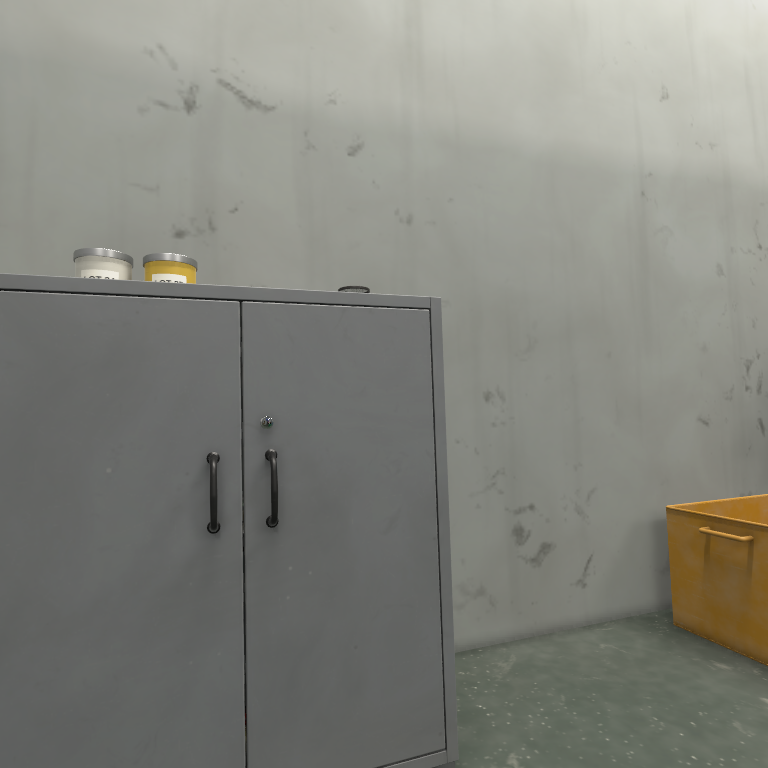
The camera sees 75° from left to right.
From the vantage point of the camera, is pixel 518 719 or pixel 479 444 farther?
pixel 479 444

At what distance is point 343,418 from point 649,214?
1.497 metres

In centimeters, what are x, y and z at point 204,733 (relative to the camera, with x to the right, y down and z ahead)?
(-28.0, 54.5, 77.9)

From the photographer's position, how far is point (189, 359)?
81.0 centimetres

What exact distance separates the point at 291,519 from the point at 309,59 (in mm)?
1260

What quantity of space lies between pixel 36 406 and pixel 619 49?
2.099 m

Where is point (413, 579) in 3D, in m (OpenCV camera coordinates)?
(0.054, 0.356, 0.909)

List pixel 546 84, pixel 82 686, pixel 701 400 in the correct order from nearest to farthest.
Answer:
pixel 82 686
pixel 546 84
pixel 701 400

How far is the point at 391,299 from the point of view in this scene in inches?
36.76

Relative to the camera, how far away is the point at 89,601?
0.741m

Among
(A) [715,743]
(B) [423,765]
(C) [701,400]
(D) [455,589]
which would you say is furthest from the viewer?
(C) [701,400]

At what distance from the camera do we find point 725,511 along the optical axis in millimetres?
1646

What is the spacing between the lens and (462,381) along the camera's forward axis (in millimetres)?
1478

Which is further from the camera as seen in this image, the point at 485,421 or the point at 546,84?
the point at 546,84

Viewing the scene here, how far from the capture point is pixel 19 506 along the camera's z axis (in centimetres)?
72.1

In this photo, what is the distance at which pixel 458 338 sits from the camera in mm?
1484

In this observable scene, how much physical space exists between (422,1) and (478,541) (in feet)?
5.371

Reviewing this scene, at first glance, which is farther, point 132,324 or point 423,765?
point 423,765

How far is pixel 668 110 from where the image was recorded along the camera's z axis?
1.836 m

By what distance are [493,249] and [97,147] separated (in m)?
1.095

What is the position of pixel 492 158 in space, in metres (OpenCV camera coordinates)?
(0.341, -0.708, 1.568)

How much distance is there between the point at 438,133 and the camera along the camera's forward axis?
4.957 feet

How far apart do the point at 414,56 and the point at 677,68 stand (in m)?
1.087
